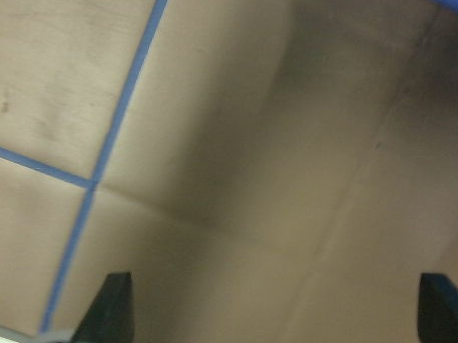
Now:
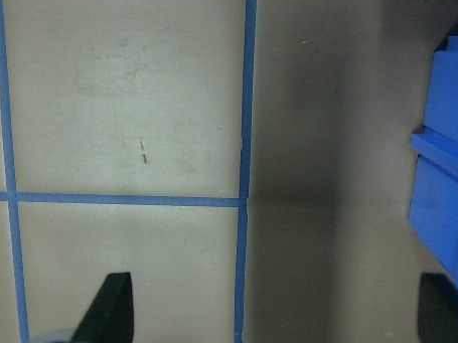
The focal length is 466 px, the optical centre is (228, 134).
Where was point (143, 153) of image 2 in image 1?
[5, 101]
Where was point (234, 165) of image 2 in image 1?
[94, 146]
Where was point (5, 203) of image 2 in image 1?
out of view
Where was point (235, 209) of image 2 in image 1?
[82, 190]
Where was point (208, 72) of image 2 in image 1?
[99, 46]
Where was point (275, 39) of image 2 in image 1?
[175, 39]
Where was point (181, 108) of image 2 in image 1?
[59, 70]
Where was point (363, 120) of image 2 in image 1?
[233, 148]
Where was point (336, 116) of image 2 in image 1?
[209, 135]
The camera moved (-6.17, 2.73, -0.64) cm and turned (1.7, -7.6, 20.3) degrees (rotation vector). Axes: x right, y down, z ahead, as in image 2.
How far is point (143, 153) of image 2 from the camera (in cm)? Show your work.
Match in image 1: (5, 101)
Lens distortion: small
Corrected for the turn = (5, 101) rotated by (-1.7, 7.6, -20.3) degrees = (80, 181)
Parallax in x = 80 − 143 = -63 px
Pixels from centre = 80 − 228 = -148 px
Depth = (focal length × move right − pixels from centre × move ahead) ÷ parallax = (466 × (-6.17) − (-148) × (-0.64)) ÷ (-63) = (-2875.22 − 94.72) ÷ (-63) = -2969.94 ÷ (-63) = 47.1 cm
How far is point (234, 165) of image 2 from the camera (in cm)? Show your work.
Match in image 1: (94, 146)
Lens distortion: small
Corrected for the turn = (94, 146) rotated by (-1.7, 7.6, -20.3) degrees = (172, 193)
Parallax in x = 172 − 234 = -62 px
Pixels from centre = 172 − 228 = -56 px
Depth = (focal length × move right − pixels from centre × move ahead) ÷ parallax = (466 × (-6.17) − (-56) × (-0.64)) ÷ (-62) = (-2875.22 − 35.84) ÷ (-62) = -2911.06 ÷ (-62) = 47.0 cm
